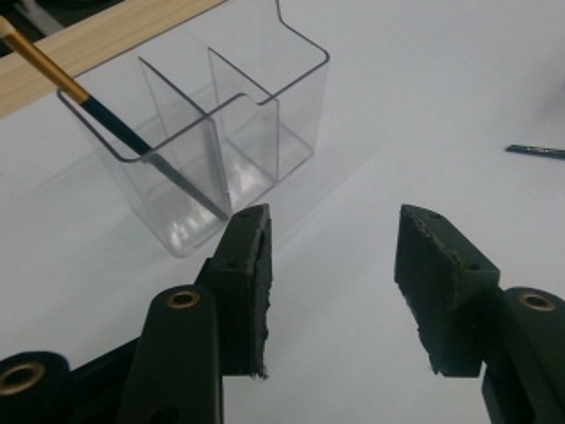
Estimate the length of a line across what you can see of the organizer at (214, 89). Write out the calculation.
Actual size ≈ 11.1 cm
Opposite edges: (158, 38), (272, 186)
Size in the image = √((272 - 158)² + (186 - 38)²) = 187 px
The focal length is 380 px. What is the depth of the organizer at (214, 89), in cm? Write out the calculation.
Distance from the camera = focal length · actual size / size in the image = 380 · 11.1 / 187 = 22.6 cm
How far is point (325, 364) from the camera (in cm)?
21.7
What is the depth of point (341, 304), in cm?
23.4
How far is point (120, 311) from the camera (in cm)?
22.4
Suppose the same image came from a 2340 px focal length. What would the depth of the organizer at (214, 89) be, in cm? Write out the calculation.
Distance from the camera = focal length · actual size / size in the image = 2340 · 11.1 / 187 = 138.9 cm
